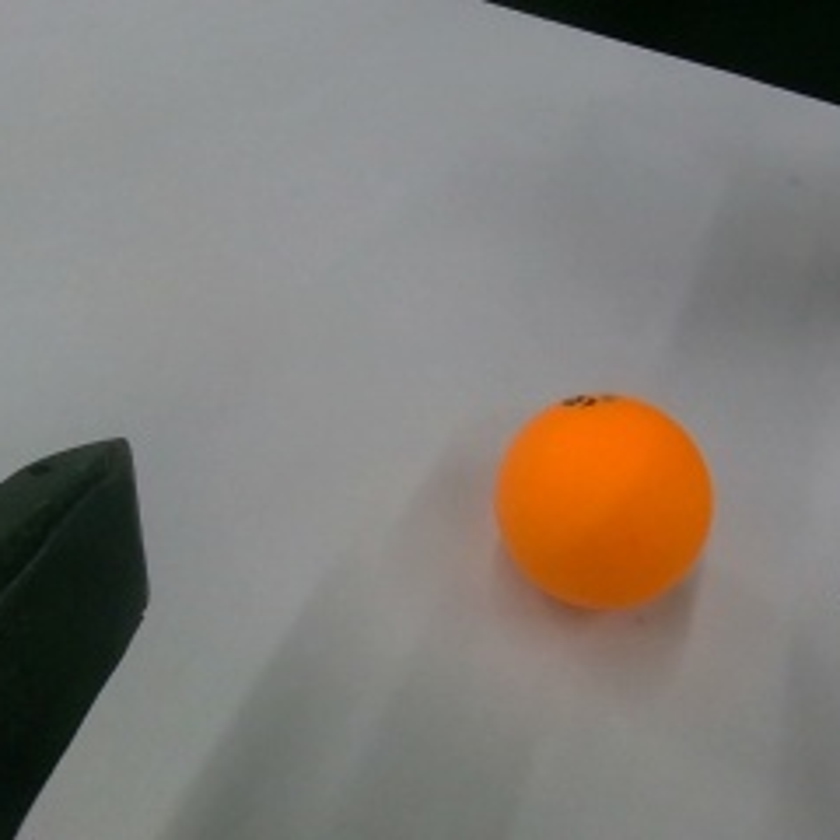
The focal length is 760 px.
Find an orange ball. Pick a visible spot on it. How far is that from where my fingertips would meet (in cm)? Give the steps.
Where the fingertips would meet: pixel (481, 470), depth ≈ 11.4 cm
Orange ball: pixel (603, 477), depth ≈ 13.0 cm
Ahead = object depth - fingertip depth = 13.0 - 11.4 = 1.6 cm
Right of the fingertips ≈ 2.2 cm
Down from the fingertips ≈ 0.2 cm
Straight-line distance = √(ahead² + right² + down²) = √(1.6² + 2.2² + 0.2²) = 2.7 cm
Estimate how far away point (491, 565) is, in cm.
15.9
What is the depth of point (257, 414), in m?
0.180
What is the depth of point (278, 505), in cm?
16.3
